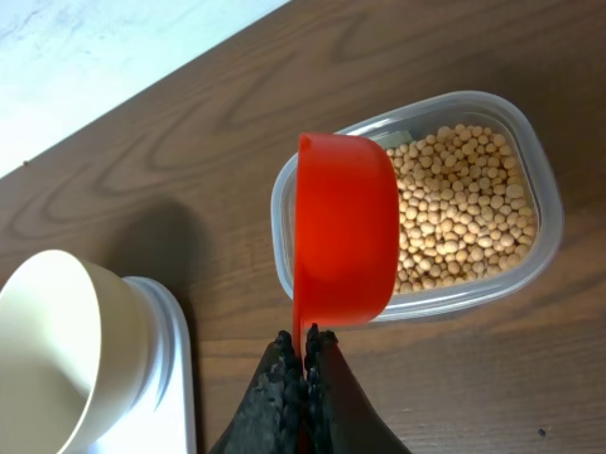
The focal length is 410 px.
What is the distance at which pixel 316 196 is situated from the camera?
101 mm

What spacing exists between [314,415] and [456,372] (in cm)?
23.0

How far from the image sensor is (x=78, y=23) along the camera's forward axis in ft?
1.303

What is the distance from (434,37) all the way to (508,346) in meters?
0.238

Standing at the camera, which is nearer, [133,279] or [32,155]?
[133,279]

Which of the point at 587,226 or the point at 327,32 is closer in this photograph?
the point at 587,226

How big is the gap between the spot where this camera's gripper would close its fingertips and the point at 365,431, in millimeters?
38

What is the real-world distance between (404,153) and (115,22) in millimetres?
330

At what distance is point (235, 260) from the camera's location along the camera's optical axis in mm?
370

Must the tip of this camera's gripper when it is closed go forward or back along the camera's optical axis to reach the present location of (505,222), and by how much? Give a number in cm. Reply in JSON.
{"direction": "forward", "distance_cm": 12.8}

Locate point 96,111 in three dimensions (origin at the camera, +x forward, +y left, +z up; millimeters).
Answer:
(520, 268, 150)

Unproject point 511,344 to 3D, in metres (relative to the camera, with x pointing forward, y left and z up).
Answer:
(0.254, -0.128, -0.072)

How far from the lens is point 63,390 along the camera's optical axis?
0.375 m

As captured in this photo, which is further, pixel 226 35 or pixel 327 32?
pixel 226 35

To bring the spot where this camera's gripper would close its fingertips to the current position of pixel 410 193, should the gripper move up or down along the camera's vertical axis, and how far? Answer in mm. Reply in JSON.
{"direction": "up", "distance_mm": 55}

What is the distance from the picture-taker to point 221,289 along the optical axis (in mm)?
369

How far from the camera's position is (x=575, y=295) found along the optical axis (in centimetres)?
24.6

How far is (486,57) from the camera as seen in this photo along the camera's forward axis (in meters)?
0.305

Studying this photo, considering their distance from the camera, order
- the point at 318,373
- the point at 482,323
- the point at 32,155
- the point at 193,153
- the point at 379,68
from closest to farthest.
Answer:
the point at 318,373 < the point at 482,323 < the point at 379,68 < the point at 193,153 < the point at 32,155

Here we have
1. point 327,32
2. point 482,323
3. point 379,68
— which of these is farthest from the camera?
point 327,32

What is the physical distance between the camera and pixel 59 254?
1.068ft

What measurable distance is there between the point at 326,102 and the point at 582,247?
0.223 metres

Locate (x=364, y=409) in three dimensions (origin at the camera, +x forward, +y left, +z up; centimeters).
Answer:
(6.4, -1.0, -2.9)

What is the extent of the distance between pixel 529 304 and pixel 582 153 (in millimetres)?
101

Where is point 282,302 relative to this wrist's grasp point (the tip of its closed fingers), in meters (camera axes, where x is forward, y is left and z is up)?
(0.243, 0.014, -0.027)

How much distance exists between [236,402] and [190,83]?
0.338m

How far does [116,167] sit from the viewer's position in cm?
48.7
